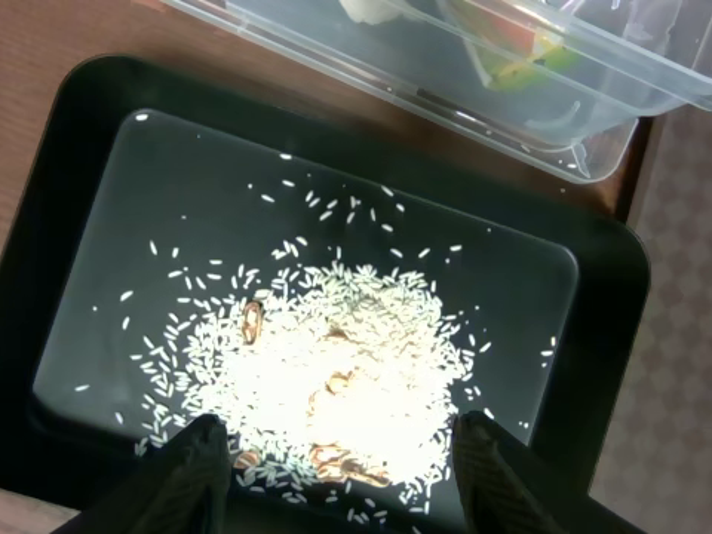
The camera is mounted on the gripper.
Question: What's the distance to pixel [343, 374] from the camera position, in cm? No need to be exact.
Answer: Roughly 24 centimetres.

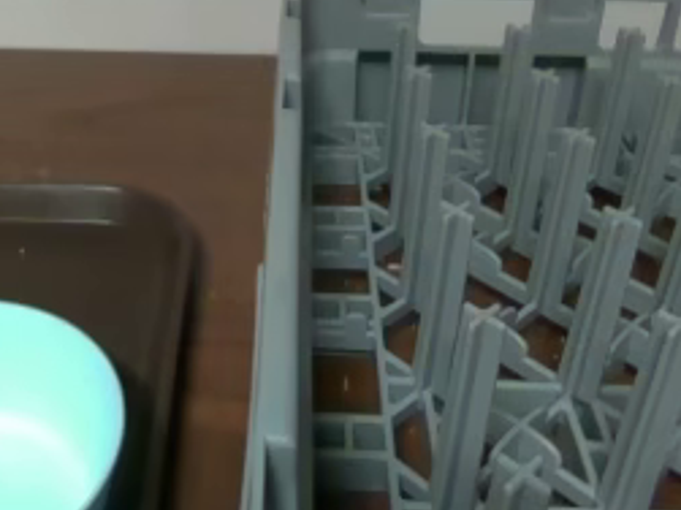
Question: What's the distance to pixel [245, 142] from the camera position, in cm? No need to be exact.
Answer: Roughly 50 centimetres.

